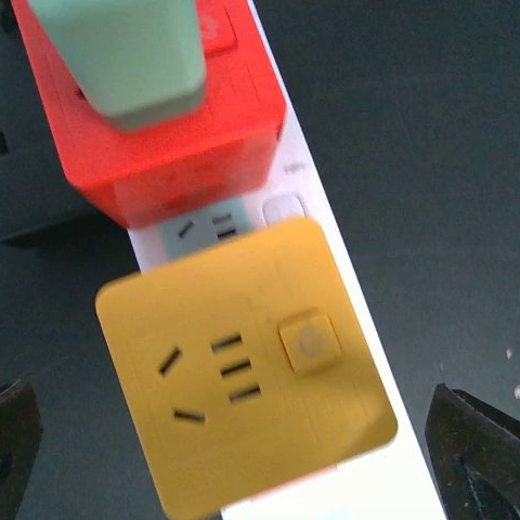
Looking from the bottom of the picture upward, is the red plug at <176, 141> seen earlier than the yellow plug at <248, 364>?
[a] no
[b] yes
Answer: a
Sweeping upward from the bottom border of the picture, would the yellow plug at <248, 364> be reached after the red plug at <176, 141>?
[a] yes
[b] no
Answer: b
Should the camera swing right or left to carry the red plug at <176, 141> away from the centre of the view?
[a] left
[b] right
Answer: b
